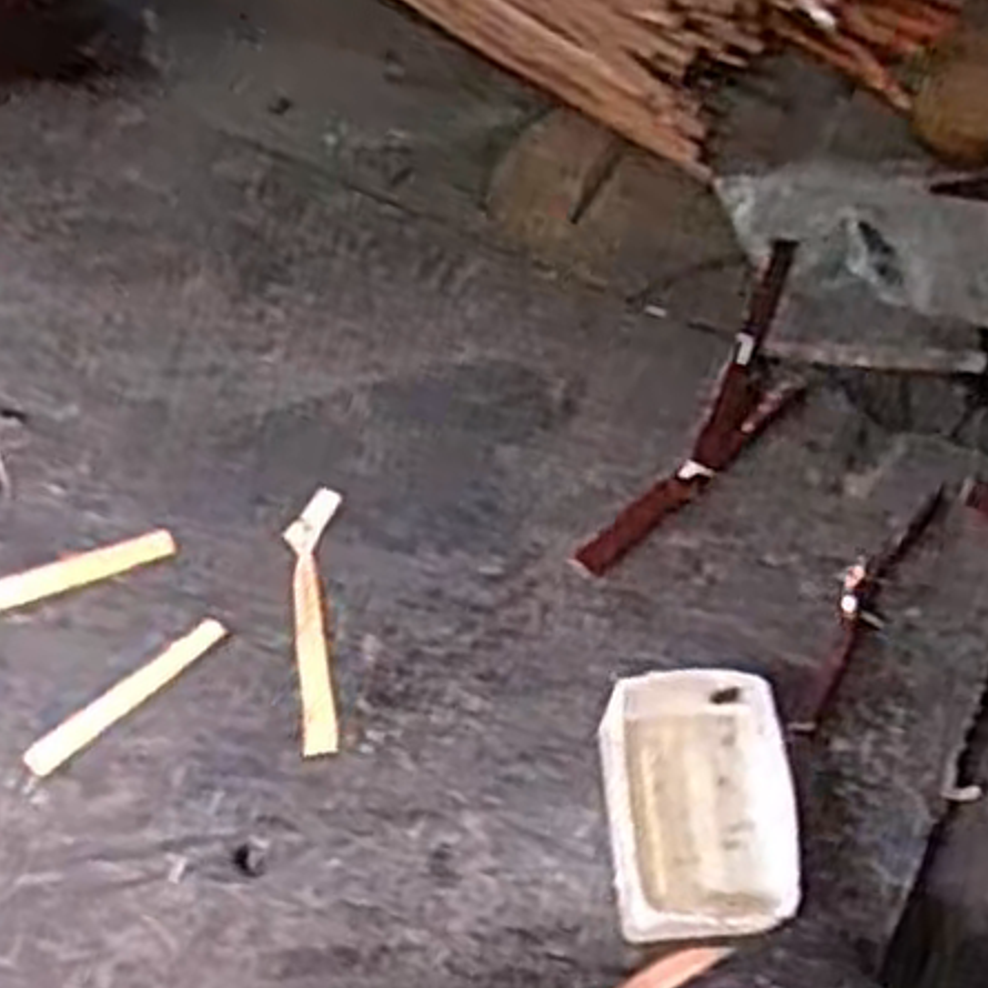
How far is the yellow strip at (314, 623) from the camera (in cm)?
66.5
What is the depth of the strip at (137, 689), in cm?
64.8
